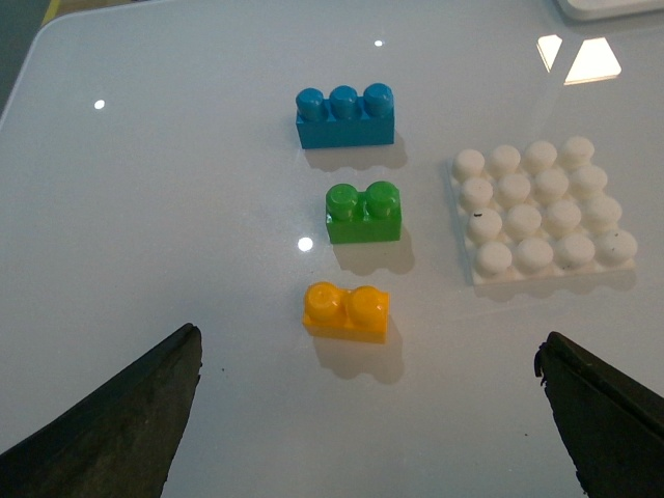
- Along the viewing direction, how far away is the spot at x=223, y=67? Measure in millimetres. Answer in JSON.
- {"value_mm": 516}
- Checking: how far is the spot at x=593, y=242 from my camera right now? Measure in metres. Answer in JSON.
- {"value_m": 0.333}
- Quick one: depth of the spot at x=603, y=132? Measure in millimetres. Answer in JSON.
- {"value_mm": 402}
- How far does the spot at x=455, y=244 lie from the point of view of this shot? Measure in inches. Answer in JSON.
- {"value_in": 14.4}
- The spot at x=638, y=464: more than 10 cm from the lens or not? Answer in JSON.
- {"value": false}
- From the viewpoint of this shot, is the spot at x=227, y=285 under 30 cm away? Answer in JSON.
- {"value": false}
